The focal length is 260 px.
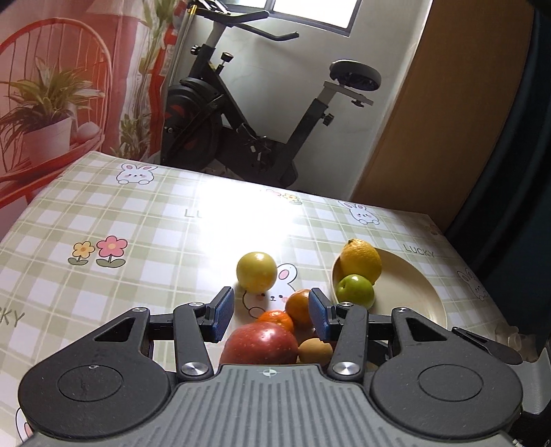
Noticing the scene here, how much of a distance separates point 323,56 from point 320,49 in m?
0.040

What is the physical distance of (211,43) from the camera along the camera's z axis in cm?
88.8

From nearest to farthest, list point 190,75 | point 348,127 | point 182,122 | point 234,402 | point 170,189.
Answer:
point 234,402, point 170,189, point 190,75, point 182,122, point 348,127

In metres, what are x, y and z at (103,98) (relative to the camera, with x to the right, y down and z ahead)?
(-0.434, -0.349, 0.502)

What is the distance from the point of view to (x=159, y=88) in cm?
91.7

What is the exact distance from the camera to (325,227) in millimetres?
438

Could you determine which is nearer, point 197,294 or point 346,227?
point 197,294

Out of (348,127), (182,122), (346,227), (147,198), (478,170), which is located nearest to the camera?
(147,198)

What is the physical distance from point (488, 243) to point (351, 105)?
0.946 metres

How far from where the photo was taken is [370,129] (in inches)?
46.08

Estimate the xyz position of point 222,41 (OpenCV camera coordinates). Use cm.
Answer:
(-25.7, -102.9, 109.4)

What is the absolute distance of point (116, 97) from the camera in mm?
574

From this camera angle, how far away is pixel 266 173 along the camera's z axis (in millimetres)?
1120

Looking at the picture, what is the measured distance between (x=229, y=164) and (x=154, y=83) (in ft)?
1.714

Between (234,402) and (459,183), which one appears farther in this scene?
(459,183)

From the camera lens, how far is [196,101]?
3.390 ft

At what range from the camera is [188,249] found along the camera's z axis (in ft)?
1.027

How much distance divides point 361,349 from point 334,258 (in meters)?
0.321

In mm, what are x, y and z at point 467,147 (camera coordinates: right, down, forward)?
(529, -226, 510)

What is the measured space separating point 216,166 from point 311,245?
3.327 ft

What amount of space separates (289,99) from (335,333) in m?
1.313

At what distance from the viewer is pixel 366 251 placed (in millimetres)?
309

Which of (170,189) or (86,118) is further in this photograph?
(86,118)
